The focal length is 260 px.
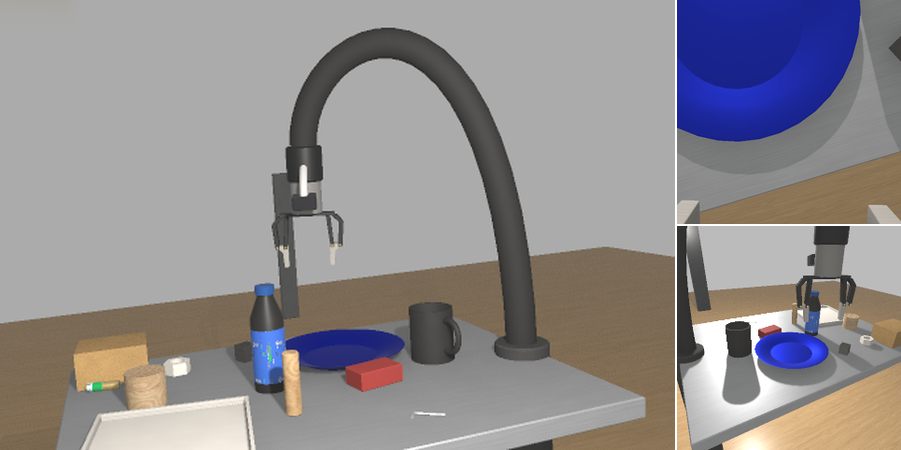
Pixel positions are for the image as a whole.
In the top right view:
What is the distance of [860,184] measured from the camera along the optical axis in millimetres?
1106

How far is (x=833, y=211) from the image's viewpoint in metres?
1.126

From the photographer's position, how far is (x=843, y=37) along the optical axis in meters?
0.234

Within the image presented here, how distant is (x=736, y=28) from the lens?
9.57 inches

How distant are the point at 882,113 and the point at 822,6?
4.75 inches

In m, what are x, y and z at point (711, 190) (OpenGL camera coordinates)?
(-0.083, -0.083, -0.278)

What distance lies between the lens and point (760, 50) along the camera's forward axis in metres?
0.247

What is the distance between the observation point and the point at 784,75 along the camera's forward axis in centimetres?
25.1

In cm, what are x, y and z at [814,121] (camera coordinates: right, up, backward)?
(2.6, -1.0, -26.6)

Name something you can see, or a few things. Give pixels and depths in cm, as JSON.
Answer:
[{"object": "plate", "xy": [731, 41], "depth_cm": 24.5}]

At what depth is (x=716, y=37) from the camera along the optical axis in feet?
0.801

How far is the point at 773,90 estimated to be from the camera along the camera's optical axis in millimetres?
251
